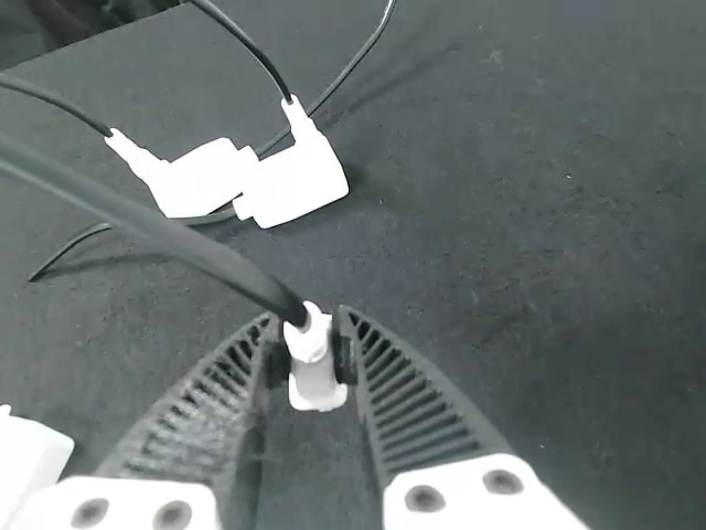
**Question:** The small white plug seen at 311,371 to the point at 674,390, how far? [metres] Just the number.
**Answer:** 0.133

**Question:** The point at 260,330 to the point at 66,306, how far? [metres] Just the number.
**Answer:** 0.183

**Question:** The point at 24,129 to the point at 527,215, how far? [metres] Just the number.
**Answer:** 0.326

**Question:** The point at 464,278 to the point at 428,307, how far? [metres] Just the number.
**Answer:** 0.020

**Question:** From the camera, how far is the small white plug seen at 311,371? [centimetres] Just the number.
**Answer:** 12.3

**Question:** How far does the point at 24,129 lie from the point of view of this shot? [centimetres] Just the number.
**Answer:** 33.8

